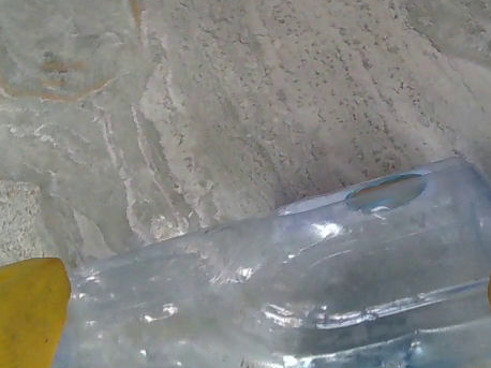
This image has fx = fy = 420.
The bottle at (359, 281) lies at roughly 6.0 inches from the camera.
Measured left/right from the fingertips, the bottle at (359, 281) sits 1.2 inches right.
